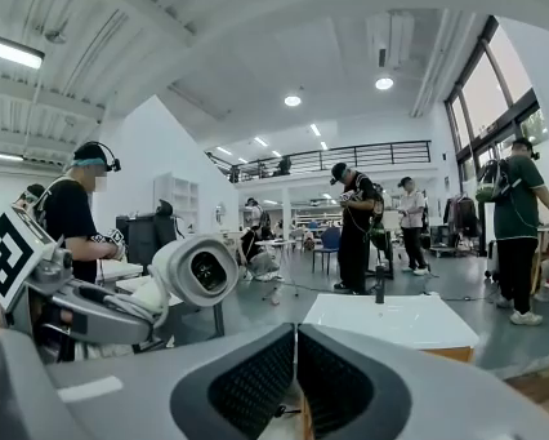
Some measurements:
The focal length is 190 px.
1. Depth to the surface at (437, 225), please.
approximately 4.46 m
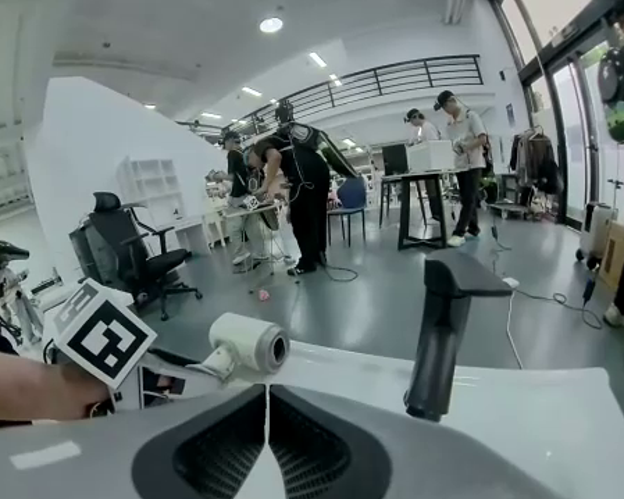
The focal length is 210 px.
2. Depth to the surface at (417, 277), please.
approximately 1.51 m
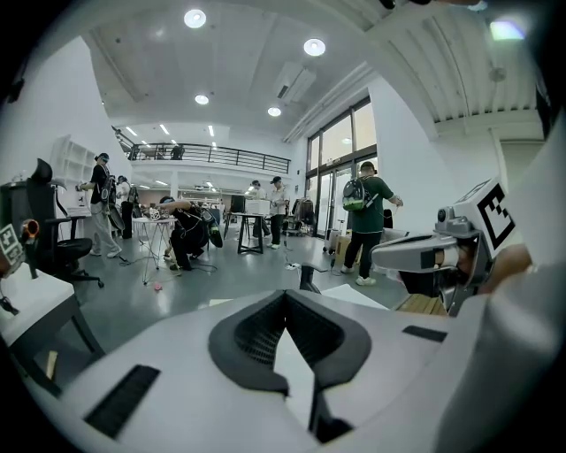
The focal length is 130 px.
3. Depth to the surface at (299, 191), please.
approximately 5.46 m
